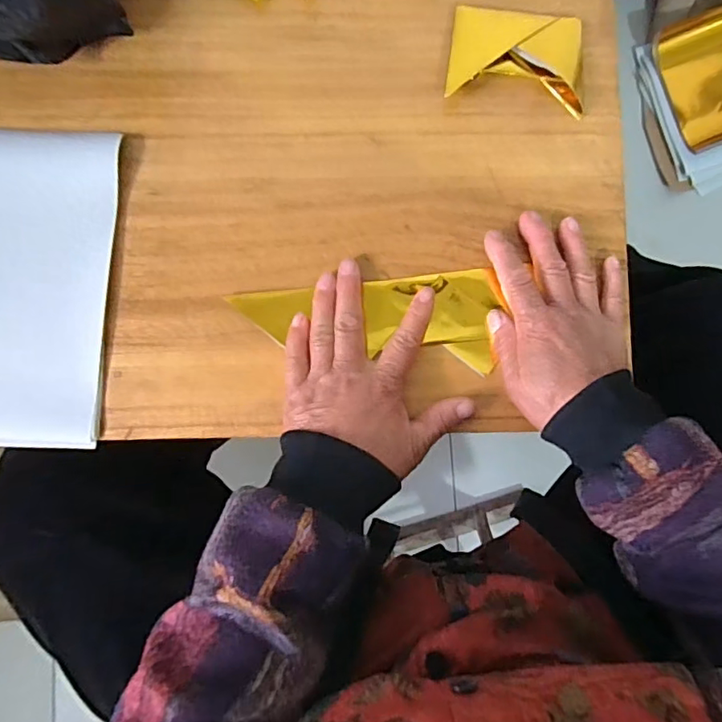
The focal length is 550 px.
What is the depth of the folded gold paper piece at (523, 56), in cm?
40.4
